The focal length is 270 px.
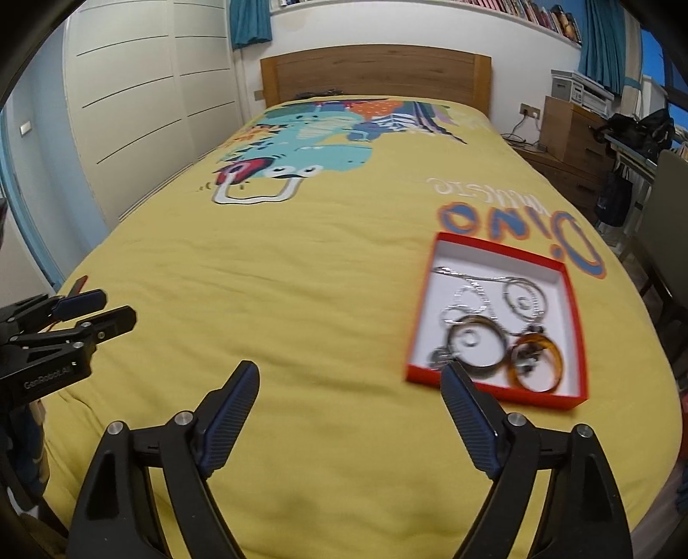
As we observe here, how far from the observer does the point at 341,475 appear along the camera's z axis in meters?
0.18

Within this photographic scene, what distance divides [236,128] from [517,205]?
2.01 m

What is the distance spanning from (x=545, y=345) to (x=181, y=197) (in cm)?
89.2

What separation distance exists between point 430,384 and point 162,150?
1.58m

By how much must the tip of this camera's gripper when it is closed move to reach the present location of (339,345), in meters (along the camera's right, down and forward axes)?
(-0.012, 0.018, 0.145)

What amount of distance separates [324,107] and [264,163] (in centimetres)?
83.9

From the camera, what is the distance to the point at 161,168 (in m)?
1.04

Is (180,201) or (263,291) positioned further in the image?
(180,201)

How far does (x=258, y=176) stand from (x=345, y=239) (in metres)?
0.39

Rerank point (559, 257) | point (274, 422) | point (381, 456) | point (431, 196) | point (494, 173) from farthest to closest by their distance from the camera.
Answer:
point (494, 173) → point (431, 196) → point (559, 257) → point (274, 422) → point (381, 456)

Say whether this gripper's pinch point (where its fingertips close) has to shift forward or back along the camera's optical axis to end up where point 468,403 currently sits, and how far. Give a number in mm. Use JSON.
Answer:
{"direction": "back", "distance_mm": 47}

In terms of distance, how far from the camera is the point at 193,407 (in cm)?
22.9

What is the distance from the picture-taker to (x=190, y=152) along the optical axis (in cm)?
123.0

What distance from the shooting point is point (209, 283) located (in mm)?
360

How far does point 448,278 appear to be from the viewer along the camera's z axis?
333 mm

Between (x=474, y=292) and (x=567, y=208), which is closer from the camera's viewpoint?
(x=474, y=292)

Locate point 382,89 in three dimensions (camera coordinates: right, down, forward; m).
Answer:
(0.215, -1.331, 1.349)

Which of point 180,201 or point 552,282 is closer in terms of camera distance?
point 552,282

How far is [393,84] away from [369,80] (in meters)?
0.16

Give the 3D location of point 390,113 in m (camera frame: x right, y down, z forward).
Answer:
(0.203, -0.907, 1.107)

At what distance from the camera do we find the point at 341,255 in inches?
14.59

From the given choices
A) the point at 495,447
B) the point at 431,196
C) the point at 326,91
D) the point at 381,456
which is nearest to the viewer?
the point at 495,447

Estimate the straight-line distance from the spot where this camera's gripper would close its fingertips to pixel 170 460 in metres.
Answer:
0.10

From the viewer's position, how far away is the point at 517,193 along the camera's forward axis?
1.661ft

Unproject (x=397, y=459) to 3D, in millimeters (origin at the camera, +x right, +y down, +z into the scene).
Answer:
(40, 139, 188)

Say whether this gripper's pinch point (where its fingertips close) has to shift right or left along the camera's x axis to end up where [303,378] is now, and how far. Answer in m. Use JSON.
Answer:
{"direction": "left", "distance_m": 0.047}

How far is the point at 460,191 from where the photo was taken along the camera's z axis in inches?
19.66
